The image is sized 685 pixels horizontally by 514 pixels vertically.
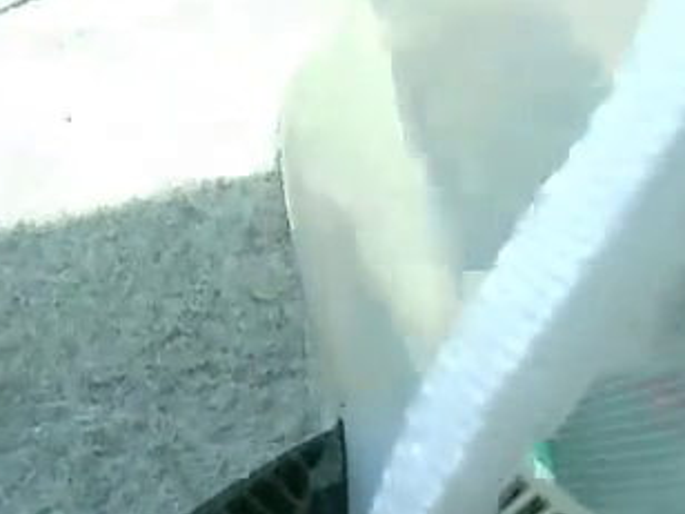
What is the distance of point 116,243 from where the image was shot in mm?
297

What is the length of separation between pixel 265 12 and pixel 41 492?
15.5 cm

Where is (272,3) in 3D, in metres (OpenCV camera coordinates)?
(-0.021, -0.077, 0.311)

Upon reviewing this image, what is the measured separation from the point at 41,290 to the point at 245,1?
107 millimetres

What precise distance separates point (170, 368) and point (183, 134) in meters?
0.07

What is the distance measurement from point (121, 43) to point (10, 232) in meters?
0.07

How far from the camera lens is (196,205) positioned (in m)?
0.30

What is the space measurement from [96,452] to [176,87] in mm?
111

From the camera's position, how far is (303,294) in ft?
0.92

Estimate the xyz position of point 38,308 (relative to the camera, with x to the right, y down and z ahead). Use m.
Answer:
(-0.088, 0.015, 0.295)

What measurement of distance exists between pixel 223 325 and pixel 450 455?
0.20 m

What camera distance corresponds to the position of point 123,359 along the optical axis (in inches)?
11.24

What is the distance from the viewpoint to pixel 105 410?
282 mm

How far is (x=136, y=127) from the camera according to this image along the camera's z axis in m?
0.31

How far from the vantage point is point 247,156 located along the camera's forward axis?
0.30 m

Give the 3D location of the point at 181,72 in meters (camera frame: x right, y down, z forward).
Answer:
(-0.049, -0.056, 0.310)

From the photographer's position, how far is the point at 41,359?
0.953 ft

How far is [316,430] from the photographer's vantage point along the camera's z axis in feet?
0.87
